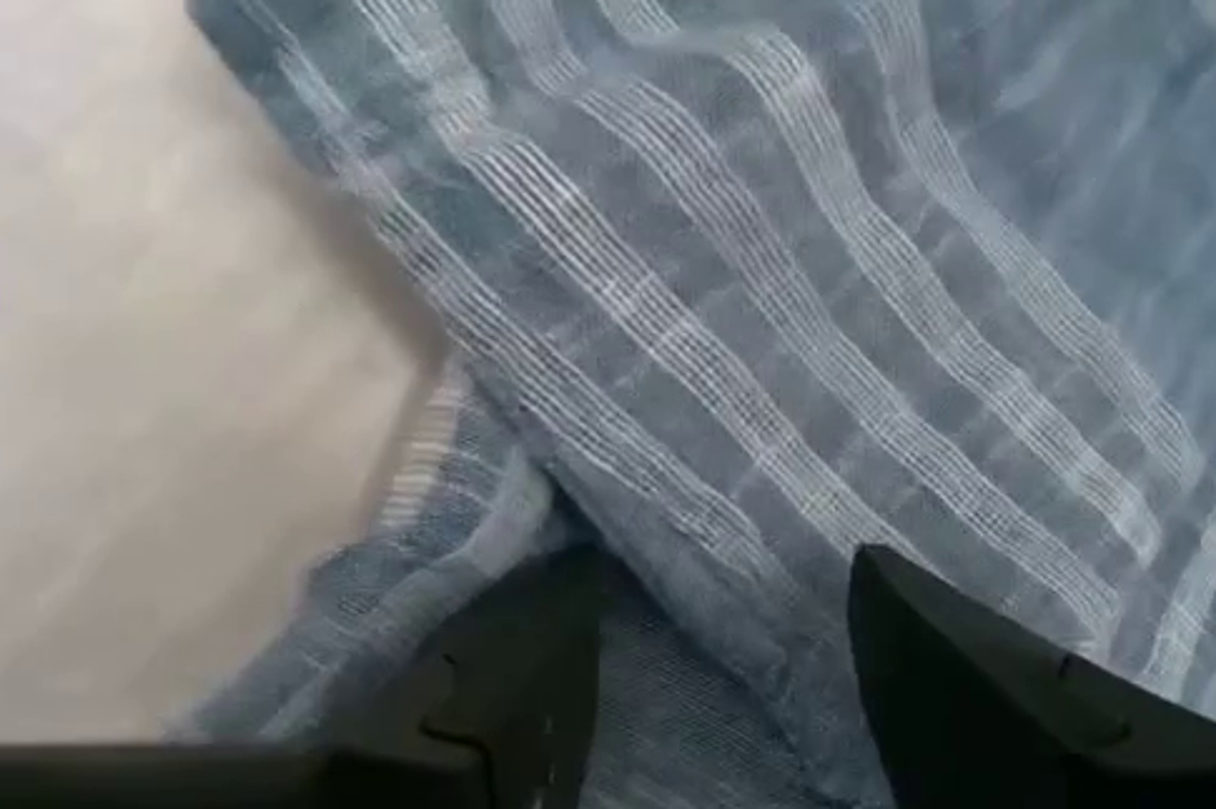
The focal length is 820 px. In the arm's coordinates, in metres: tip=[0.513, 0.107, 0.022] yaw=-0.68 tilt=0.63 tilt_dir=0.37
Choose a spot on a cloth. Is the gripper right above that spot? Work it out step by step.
Cloth: at (926, 271)
Spot straight below the gripper: (721, 585)
Error right in the image ≈ 0.028 m
Error up in the image ≈ 0.045 m
Image right, in the arm's axes = (cos(yaw), sin(yaw)) = (cos(-0.68), sin(-0.68)) = (0.778, -0.629)
Image up, in the arm's axes = (-sin(yaw), cos(yaw)) = (0.629, 0.778)
Move = error right · image right + error up · image up = 0.028 · (0.778, -0.629) + 0.045 · (0.629, 0.778) = (0.050, 0.017) m
New position = tip + move = (0.513, 0.107) + (0.050, 0.017) = (0.563, 0.124) m
Length of the move = √(0.050² + 0.017²) = 0.053 m
Lined up (within 0.02 m)? 0.053 ≥ 0.02, so no
